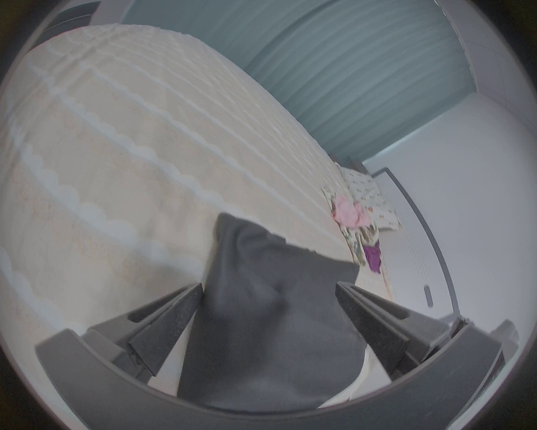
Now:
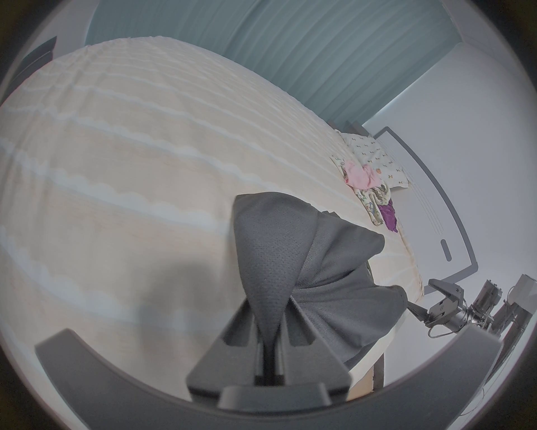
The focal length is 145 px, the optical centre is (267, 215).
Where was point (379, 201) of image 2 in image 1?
[365, 242]
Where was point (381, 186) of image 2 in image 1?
[370, 225]
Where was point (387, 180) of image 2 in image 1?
[378, 219]
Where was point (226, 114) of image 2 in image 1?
[211, 122]
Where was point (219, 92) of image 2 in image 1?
[216, 99]
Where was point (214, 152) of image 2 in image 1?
[176, 159]
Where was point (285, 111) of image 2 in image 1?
[284, 134]
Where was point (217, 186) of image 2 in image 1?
[162, 199]
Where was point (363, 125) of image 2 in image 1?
[363, 163]
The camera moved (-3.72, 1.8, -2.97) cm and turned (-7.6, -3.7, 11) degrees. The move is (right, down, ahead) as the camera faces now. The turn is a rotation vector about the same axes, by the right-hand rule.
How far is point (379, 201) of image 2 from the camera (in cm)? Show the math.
Same point in image 1: (365, 242)
Lens distortion: too large to triangulate
Estimated depth ≈ 44.4 cm
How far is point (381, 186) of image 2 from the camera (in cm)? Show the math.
Same point in image 1: (370, 225)
Lens distortion: too large to triangulate
Estimated depth ≈ 45.2 cm
